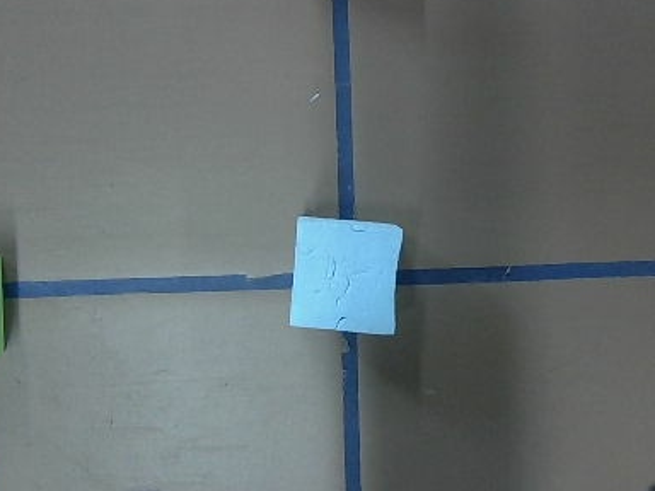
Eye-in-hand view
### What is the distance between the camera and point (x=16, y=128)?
49.6 cm

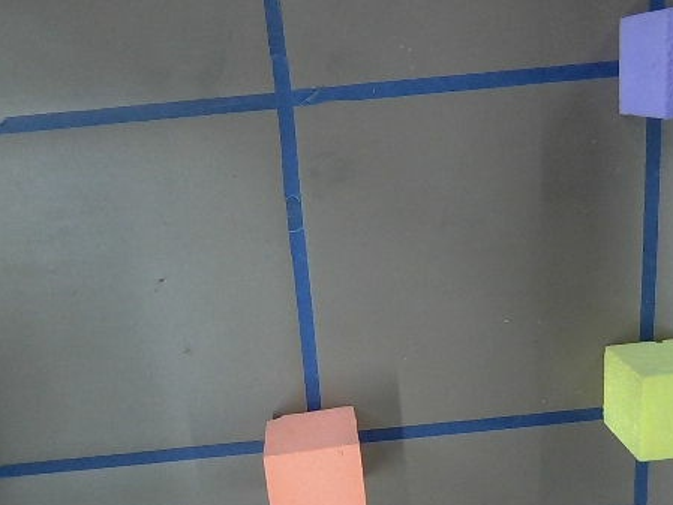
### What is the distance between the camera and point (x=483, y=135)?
45.3 cm

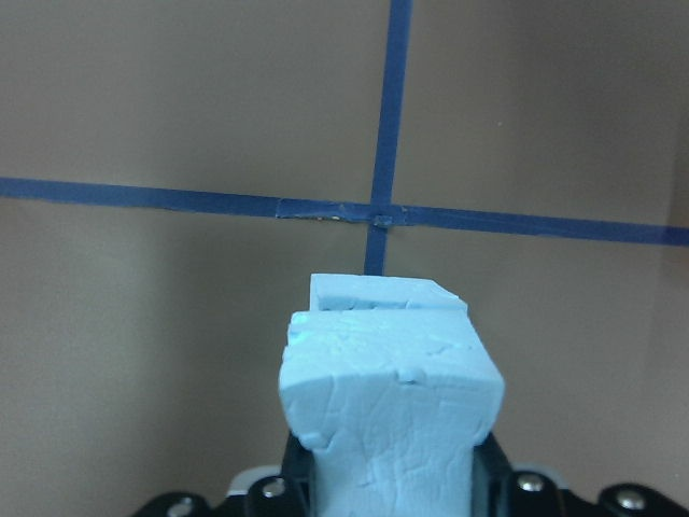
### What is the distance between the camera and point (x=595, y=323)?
26.4 cm

